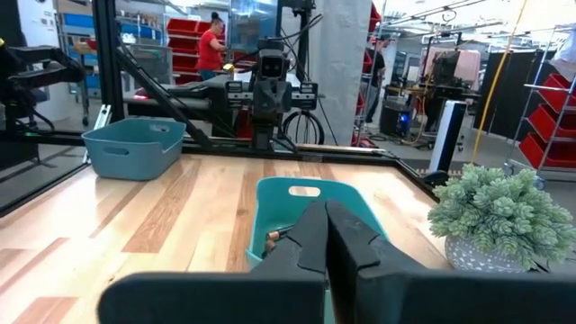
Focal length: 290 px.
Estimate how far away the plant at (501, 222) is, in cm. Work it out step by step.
Actual span ≈ 10.2 cm
Edge pixels: (491, 251), (521, 171)
Span in the image = √((521 − 491)² + (251 − 171)²) = 85 px
Distance from the camera = focal length × actual span / span in the image = 290 × 10.2 / 85 = 34.8 cm
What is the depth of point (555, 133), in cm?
314.3
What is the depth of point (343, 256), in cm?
7.2
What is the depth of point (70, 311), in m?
0.27
